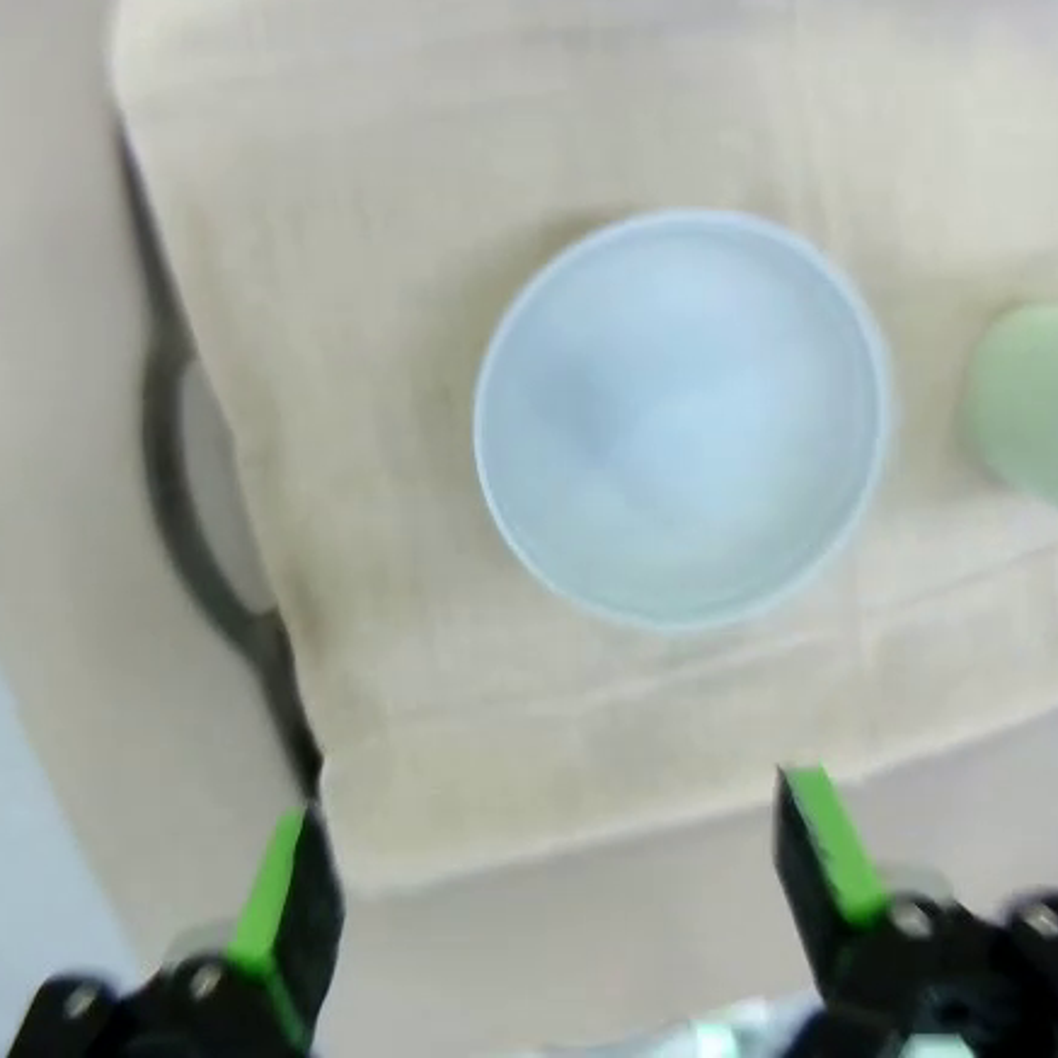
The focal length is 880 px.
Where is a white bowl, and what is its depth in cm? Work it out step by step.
Pixel: (683, 415)
Endpoints: (680, 211), (680, 628)
Size in the image = 628 - 211 = 417 px
Real size ~ 13.1 cm
Depth = focal length * real size / size in the image = 880 * 13.1 / 417 = 27.6 cm
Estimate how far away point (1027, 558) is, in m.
0.33
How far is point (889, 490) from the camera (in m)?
0.32
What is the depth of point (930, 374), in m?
0.30
